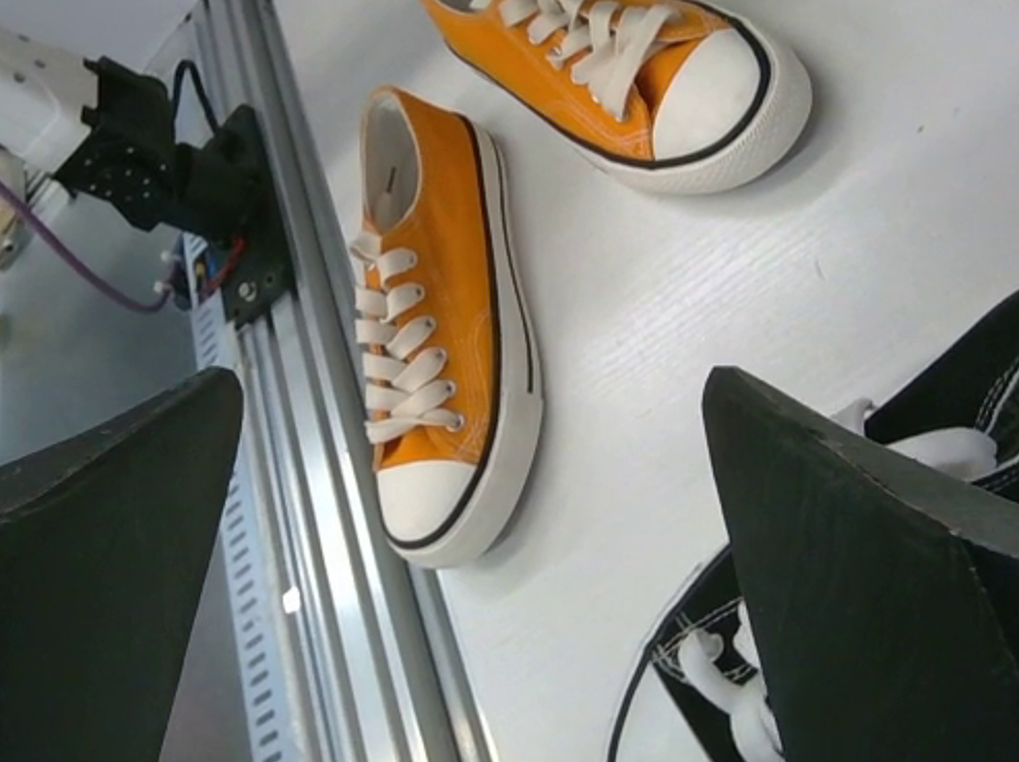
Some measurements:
1. How long is the white toe cap located at (707, 100) please (centimeters)?
5.8 centimeters
